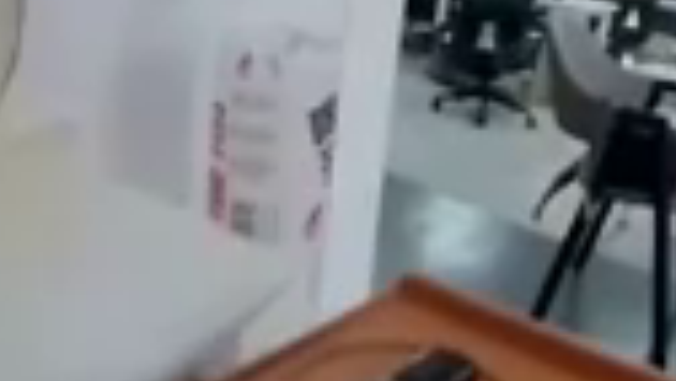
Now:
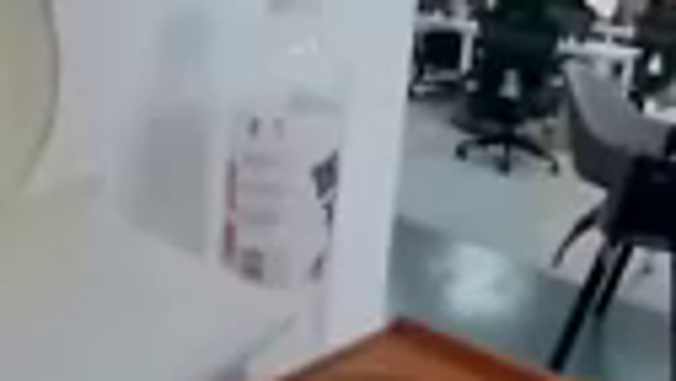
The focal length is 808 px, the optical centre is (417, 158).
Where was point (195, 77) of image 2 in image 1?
[179, 11]
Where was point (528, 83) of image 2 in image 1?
[505, 35]
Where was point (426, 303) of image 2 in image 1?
[409, 258]
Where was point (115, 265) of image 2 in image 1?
[89, 218]
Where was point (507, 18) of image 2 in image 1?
out of view
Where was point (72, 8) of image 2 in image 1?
out of view
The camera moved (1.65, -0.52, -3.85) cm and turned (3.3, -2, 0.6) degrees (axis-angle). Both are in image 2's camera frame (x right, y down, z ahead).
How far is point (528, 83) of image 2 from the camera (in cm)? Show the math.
Same point in image 1: (505, 35)
Lens distortion: small
Corrected for the turn = (505, 35) rotated by (-3.3, 2, -0.6) degrees = (532, 81)
Shift in x = 532 − 528 = 4 px, too small to triangulate
Depth by eye ≈ 481.8 cm
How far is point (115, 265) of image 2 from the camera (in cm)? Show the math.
Same point in image 1: (89, 218)
Lens distortion: too large to triangulate
Depth by eye ≈ 35.5 cm
